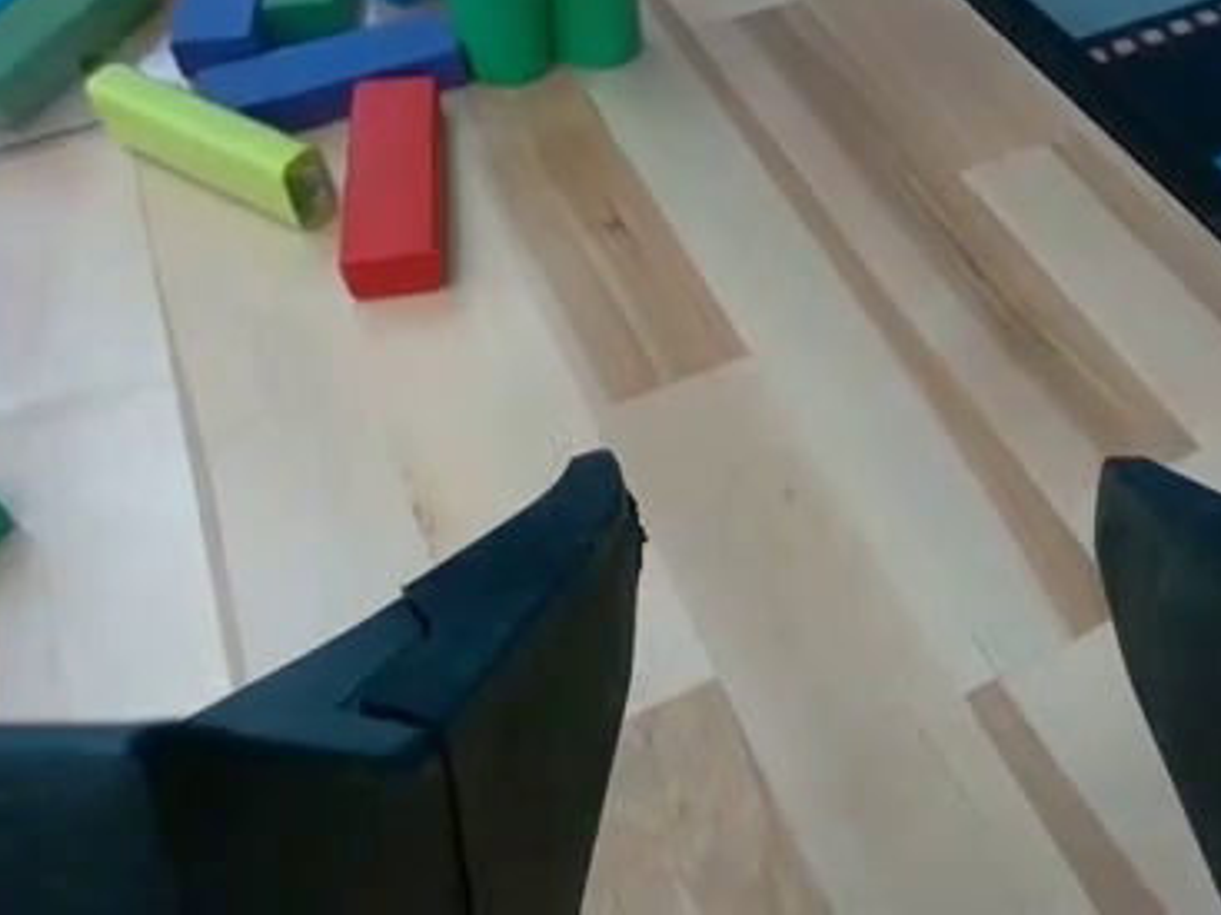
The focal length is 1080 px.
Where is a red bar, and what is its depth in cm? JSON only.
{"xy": [394, 247], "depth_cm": 27.7}
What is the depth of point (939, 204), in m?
0.32
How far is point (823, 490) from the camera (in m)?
0.25
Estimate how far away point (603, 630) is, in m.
0.09
